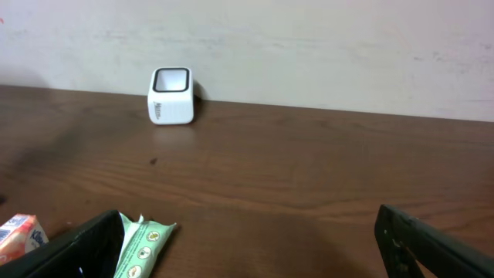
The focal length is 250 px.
Query: right shift needed to reach the green packet?
Result: no
Query: In camera terms, does the TCP go up or down to point at the green packet?
Result: down
Query: Left/right offset of the white barcode scanner with respect to the end effector?
Result: left: 6 in
Query: How far in front of the tool tip does the white barcode scanner sit along the gripper's axis, ignoring sideways offset?
Result: 16 in
Query: Ignoring left-right and up-down, how far ahead of the fingers along the gripper's pointing direction is the green packet?
Result: 5 in
